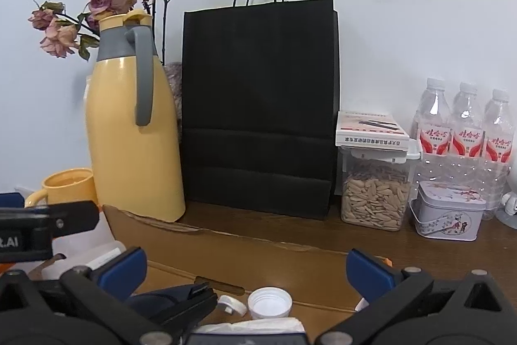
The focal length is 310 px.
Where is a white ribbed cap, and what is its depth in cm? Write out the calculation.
Pixel: (270, 303)
Edge pixels: (246, 304), (293, 300)
Span in the image = √((293 - 246)² + (304 - 300)²) = 47 px
Real span ≈ 4.3 cm
Depth = focal length · real span / span in the image = 310 · 4.3 / 47 = 28.4 cm
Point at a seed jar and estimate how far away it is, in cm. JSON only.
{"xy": [375, 197], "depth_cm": 41.0}
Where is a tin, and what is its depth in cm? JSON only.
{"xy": [446, 212], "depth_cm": 36.9}
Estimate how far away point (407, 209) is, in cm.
44.2
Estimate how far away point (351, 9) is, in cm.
44.7
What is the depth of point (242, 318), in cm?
26.8
